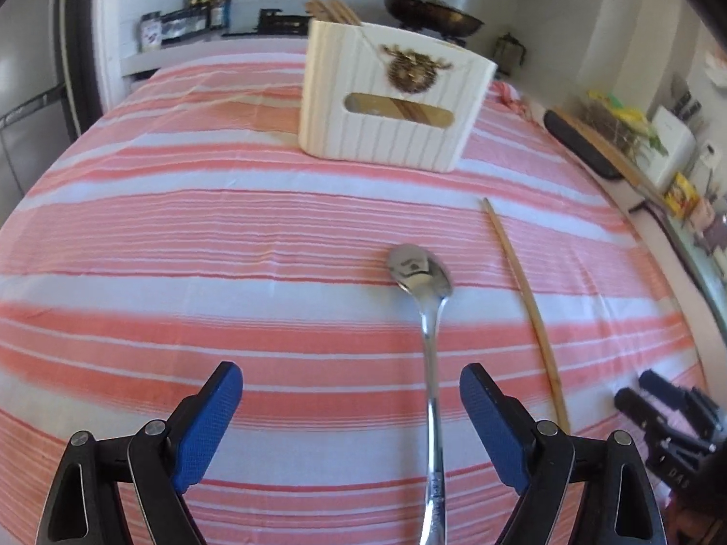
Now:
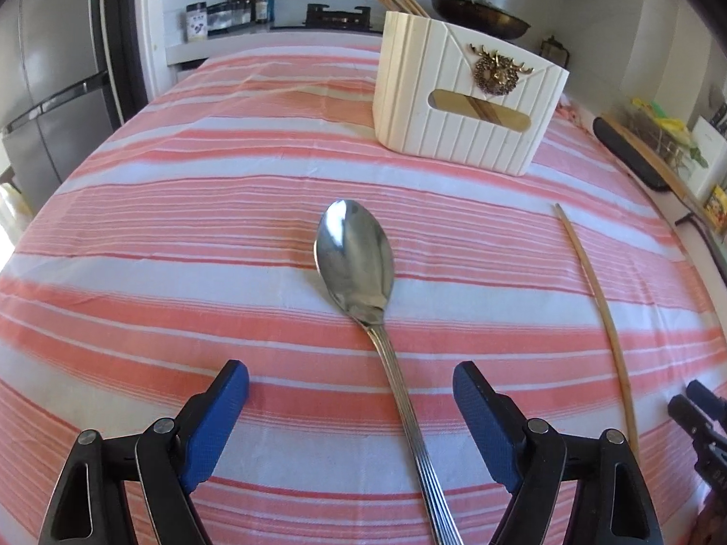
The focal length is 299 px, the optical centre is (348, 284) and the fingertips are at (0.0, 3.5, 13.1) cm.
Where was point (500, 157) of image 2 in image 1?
[424, 155]
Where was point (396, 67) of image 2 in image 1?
[311, 73]
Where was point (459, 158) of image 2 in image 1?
[380, 158]
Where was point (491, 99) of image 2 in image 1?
[409, 98]
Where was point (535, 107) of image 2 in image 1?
[458, 103]
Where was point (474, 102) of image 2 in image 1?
[395, 101]
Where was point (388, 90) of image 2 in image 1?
[306, 97]
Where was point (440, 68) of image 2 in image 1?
[354, 71]
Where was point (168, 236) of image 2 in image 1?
[103, 252]
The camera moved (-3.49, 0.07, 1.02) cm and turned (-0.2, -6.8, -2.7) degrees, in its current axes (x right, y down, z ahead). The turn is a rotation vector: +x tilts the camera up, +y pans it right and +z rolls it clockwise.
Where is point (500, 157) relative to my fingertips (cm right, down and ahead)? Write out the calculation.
Same point in image 1: (424, 155)
Lens distortion: too large to triangulate
Depth ≈ 22.9 cm
Right of the camera ≈ 13.8 cm
Down from the camera ≈ -11.6 cm
Offset = (right, down, depth) − fingertips = (13.8, -11.6, 22.9) − (0.0, 3.5, 13.1) = (13.8, -15.1, 9.8) cm
Between the fingers? no
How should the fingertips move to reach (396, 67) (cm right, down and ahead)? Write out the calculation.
Same point in image 1: (311, 73)
Lens distortion: too large to triangulate
Depth ≈ 18.6 cm
Right of the camera ≈ 3.7 cm
Down from the camera ≈ -17.0 cm
Offset = (right, down, depth) − fingertips = (3.7, -17.0, 18.6) − (0.0, 3.5, 13.1) = (3.7, -20.5, 5.5) cm
Between the fingers? no
